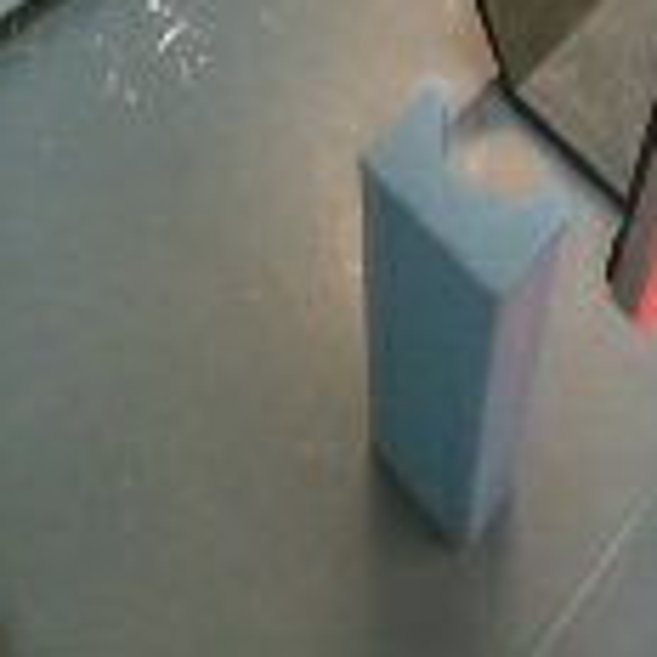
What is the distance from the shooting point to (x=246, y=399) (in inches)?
10.69

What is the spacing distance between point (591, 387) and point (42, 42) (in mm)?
221

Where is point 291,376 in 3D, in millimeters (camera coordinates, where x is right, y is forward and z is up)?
(-11, 274, -10)

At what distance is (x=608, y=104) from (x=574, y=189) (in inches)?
1.07

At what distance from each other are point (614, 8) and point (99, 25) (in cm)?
19.4

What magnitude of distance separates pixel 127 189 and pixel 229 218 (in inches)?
1.46

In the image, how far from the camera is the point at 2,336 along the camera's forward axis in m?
0.286

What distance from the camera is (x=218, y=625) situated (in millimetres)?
246

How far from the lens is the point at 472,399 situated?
0.637 feet

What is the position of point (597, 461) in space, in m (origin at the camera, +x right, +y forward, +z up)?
(0.078, 0.257, -0.029)

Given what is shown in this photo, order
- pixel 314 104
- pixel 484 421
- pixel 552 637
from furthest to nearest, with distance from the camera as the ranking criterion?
pixel 314 104 > pixel 552 637 > pixel 484 421

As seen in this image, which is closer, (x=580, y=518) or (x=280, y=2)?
(x=580, y=518)

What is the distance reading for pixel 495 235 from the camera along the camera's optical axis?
0.169 m

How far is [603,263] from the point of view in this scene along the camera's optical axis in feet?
0.926

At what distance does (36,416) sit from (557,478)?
0.155m

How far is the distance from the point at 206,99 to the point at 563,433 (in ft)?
0.502

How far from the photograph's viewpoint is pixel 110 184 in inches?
12.07

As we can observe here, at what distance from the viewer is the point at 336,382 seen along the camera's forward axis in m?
0.272

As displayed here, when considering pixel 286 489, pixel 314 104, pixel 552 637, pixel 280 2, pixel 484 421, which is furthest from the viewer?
pixel 280 2

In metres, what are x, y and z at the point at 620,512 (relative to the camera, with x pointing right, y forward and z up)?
(0.083, 0.251, -0.039)

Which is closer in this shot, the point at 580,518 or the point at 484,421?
the point at 484,421

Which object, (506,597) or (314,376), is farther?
(314,376)

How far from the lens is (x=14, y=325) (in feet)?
0.942
